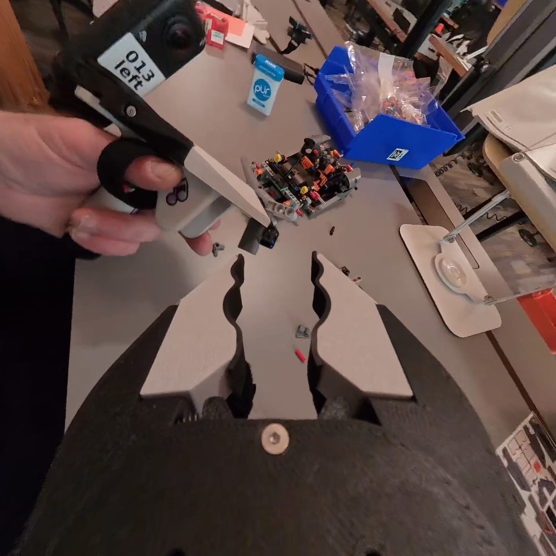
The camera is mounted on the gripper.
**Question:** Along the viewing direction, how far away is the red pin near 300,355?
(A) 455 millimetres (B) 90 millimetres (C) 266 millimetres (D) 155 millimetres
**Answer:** C

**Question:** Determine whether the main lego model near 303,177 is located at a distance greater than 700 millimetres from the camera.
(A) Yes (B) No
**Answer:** B

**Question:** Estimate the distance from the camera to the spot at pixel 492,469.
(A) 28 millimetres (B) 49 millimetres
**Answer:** B

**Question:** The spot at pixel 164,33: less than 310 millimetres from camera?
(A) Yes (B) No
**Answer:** A

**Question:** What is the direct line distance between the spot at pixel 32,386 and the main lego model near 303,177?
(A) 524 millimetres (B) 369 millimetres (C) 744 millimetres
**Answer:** B

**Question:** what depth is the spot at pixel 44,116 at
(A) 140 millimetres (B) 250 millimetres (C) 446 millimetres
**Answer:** A

